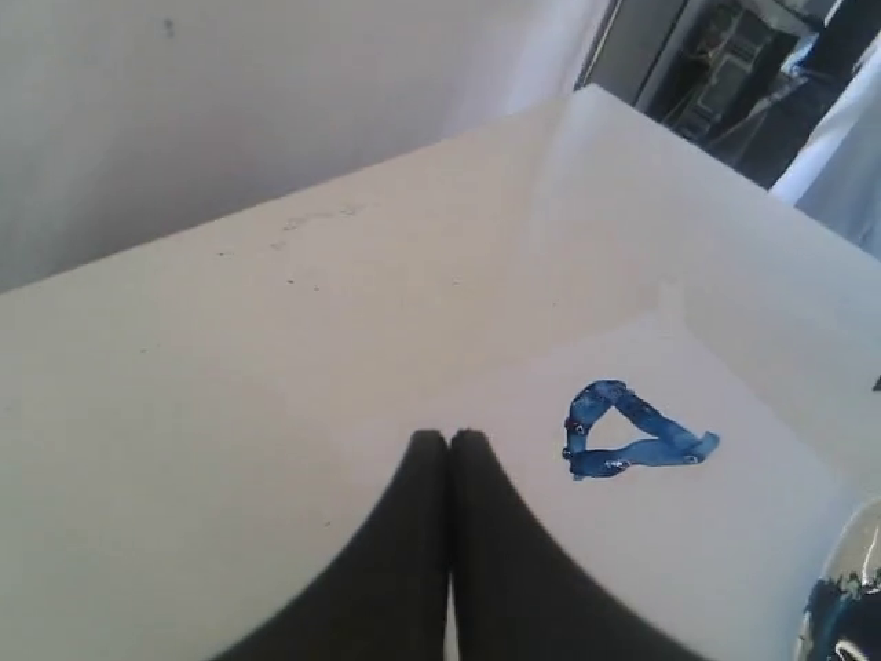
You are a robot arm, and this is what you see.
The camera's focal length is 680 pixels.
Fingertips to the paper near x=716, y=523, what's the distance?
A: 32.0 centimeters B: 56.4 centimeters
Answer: A
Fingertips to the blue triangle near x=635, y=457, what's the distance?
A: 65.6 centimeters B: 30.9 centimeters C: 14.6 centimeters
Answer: B
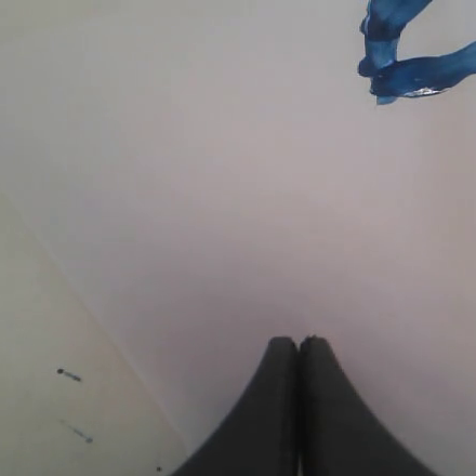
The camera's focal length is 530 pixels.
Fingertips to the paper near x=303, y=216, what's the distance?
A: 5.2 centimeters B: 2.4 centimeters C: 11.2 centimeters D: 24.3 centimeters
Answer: A
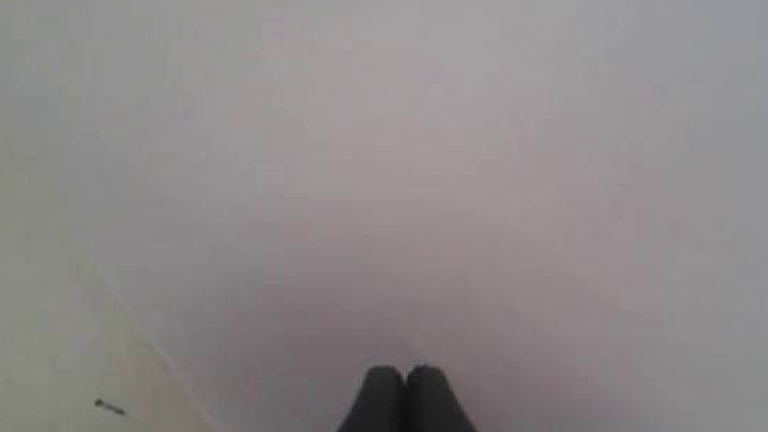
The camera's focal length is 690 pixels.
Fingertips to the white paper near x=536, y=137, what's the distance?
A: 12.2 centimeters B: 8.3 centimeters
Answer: B
